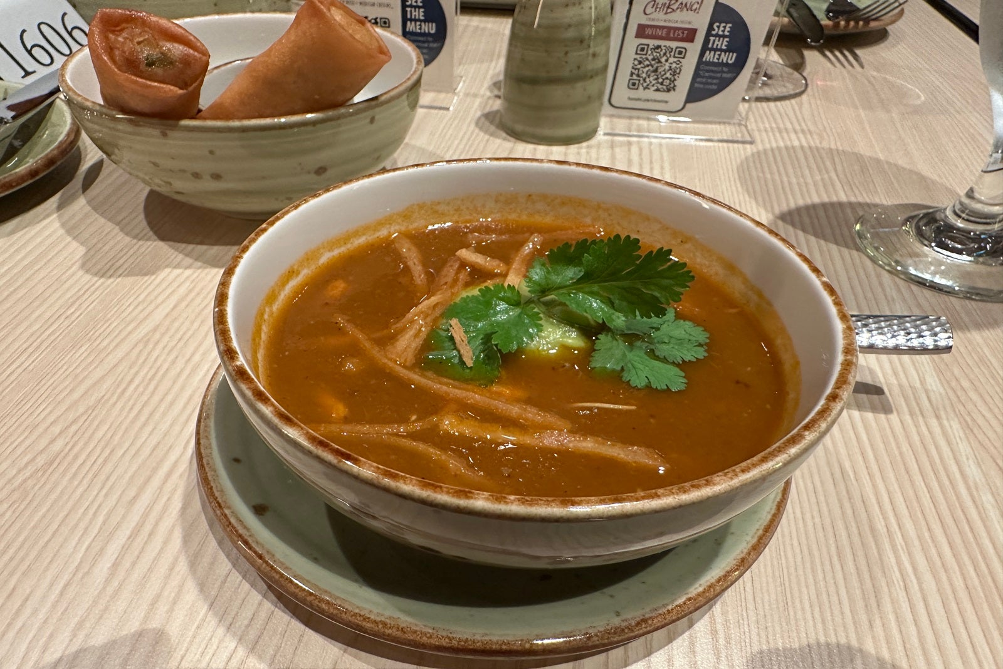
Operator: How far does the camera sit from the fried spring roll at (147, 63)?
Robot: 30.5 centimetres
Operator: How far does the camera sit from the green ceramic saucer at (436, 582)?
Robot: 20.5 centimetres
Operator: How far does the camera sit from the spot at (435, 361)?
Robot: 25.3 centimetres
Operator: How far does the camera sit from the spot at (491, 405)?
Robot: 23.9 centimetres
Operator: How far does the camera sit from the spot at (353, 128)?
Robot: 32.7 centimetres
